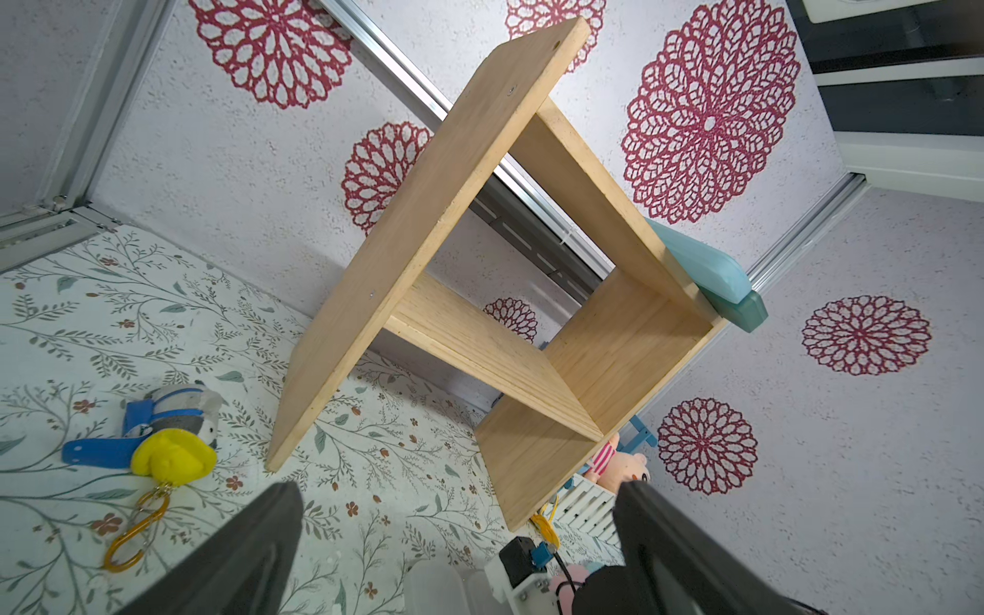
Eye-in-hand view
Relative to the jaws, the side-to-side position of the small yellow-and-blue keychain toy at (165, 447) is 24.7 cm to the left.
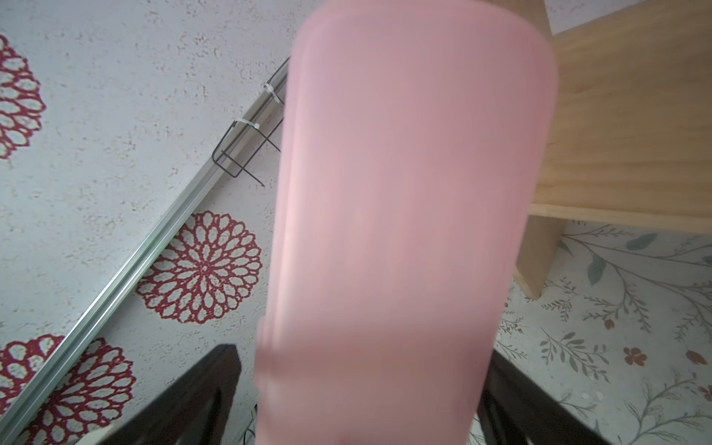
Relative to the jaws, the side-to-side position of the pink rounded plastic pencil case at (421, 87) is 1.7 cm to the right.
